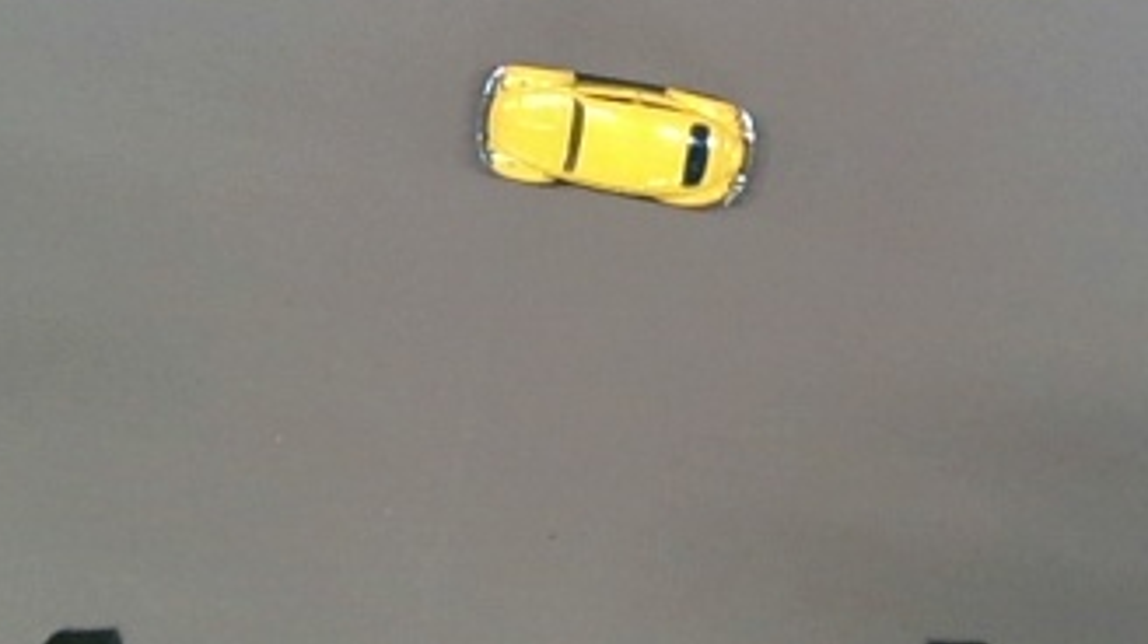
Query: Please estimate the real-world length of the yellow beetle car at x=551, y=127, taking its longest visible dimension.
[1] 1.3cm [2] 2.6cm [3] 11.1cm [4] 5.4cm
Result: [3]
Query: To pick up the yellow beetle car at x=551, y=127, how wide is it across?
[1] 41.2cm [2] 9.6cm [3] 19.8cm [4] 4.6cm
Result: [4]
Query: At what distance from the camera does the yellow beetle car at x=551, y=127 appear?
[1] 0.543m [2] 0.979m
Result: [1]
